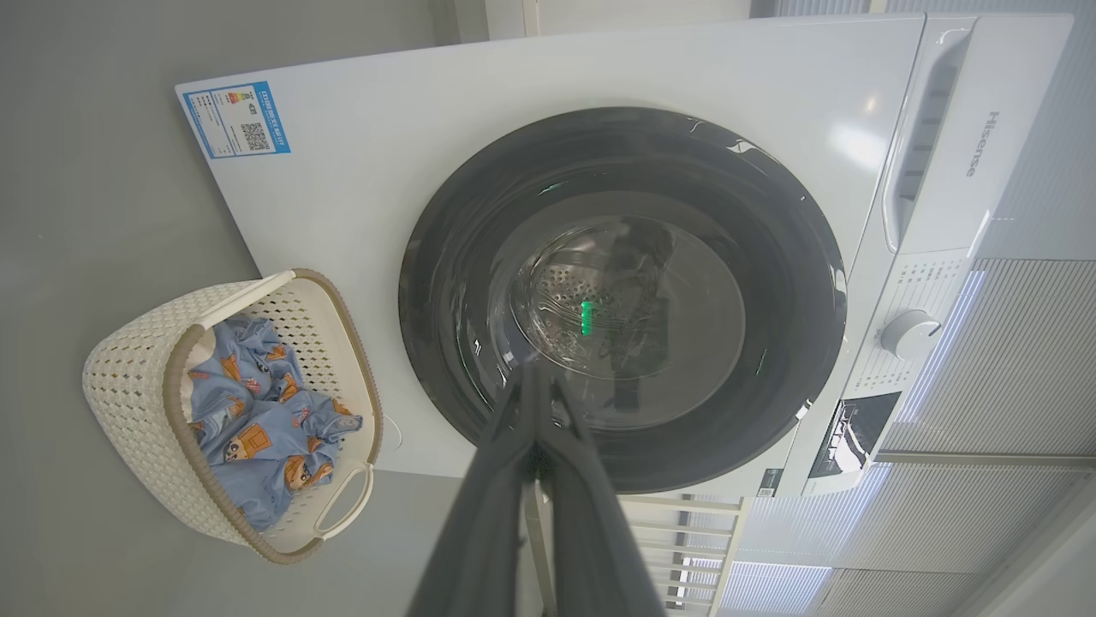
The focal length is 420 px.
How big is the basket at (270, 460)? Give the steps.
Physical size ≈ 29.5 cm
Edges: (187, 295), (315, 550)
Apparent size = √((315 − 187)² + (550 − 295)²) = 285 px
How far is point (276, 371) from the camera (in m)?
0.517
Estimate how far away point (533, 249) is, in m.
0.470
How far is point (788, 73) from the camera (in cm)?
33.1
